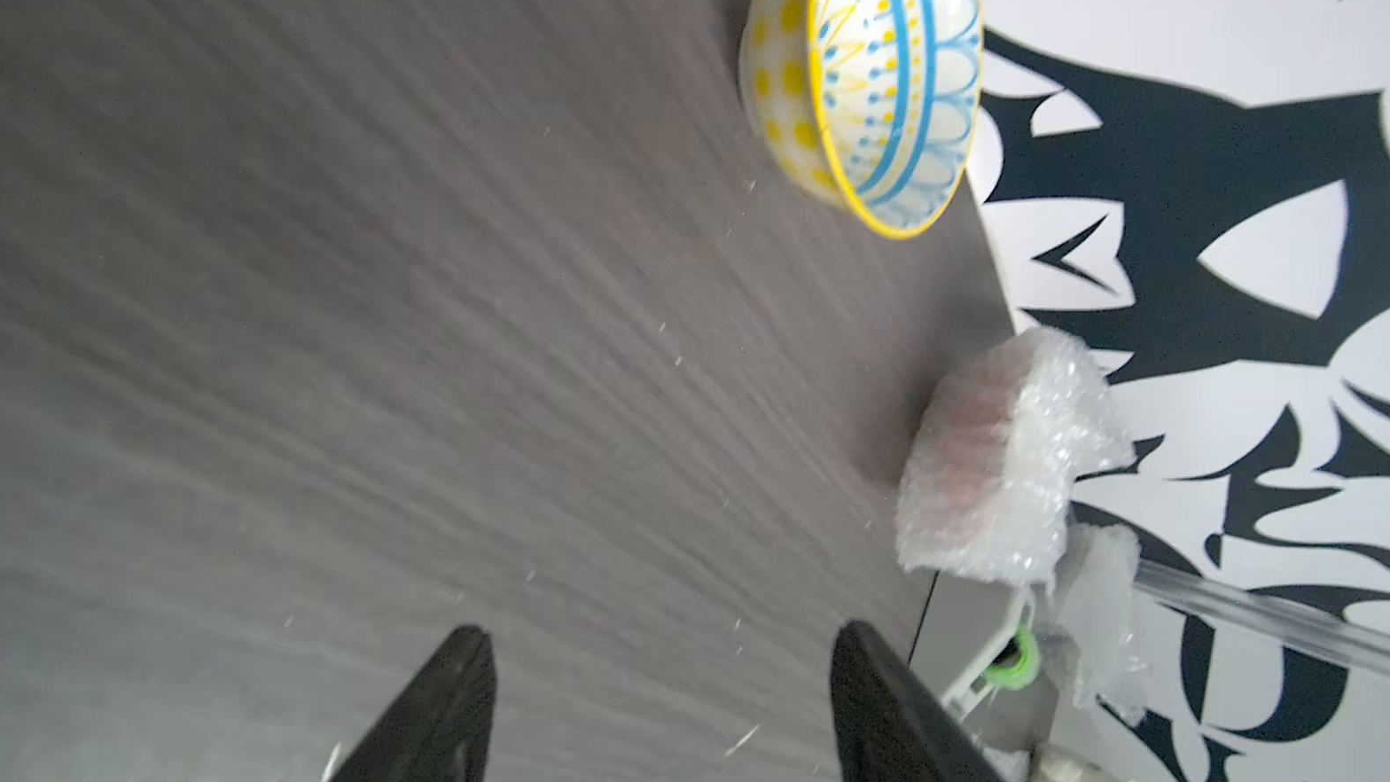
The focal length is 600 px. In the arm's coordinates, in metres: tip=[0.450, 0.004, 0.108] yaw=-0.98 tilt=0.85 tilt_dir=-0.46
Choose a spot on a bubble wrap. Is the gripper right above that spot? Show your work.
Bubble wrap: pixel (1018, 426)
Spot straight below the gripper: (430, 517)
Error right in the picture ≈ 0.281 m
Error up in the picture ≈ -0.017 m (measured in the arm's xy plane; from this camera angle, the point appears above the landing spot)
Picture right, in the arm's axes = (cos(yaw), sin(yaw)) = (cos(-0.98), sin(-0.98)) = (0.557, -0.830)
Picture up, in the arm's axes = (-sin(yaw), cos(yaw)) = (0.830, 0.557)
Move = error right · picture right + error up · picture up = 0.281 · (0.557, -0.830) + (-0.017) · (0.830, 0.557) = (0.142, -0.243) m
New position = tip + move = (0.450, 0.004) + (0.142, -0.243) = (0.592, -0.239) m
Distance to move = √(0.142² + (-0.243)²) = 0.281 m
Lined up (within 0.02 m)? 0.281 ≥ 0.02, so no
